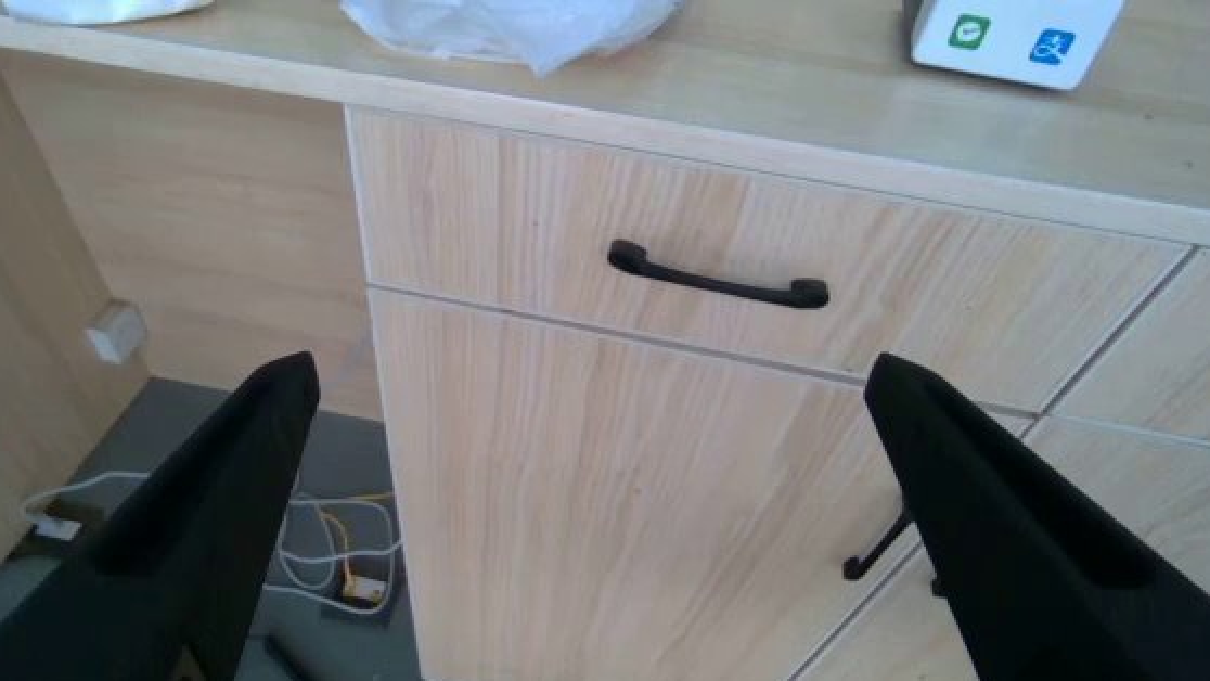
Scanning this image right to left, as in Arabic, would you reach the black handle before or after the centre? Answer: before
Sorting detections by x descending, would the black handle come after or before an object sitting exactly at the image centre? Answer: before
